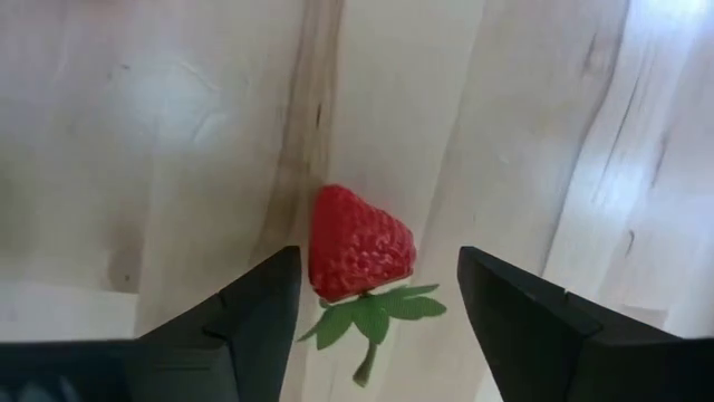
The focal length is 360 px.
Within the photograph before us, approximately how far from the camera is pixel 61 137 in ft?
0.325

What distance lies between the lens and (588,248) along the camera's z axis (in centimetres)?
15.0

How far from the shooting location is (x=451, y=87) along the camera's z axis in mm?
121

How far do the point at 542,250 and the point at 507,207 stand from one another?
0.027m

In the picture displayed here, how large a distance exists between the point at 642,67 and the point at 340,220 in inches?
5.09

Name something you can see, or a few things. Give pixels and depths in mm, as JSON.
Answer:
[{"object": "red toy strawberry", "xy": [357, 248], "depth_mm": 99}]

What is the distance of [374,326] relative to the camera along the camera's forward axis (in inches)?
4.72

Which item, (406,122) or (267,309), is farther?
(406,122)

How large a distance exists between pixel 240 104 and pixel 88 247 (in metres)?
0.062

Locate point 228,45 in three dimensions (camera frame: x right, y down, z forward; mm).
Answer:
(-36, -45, 103)

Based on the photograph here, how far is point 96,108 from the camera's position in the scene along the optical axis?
99 mm

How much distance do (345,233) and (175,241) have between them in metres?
0.054

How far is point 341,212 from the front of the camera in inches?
4.09

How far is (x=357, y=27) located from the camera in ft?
0.360

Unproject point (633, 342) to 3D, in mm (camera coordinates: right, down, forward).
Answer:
(45, 23, 58)

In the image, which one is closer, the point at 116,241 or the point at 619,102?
the point at 116,241

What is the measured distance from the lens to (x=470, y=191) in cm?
13.1

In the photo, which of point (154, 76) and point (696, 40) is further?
point (696, 40)
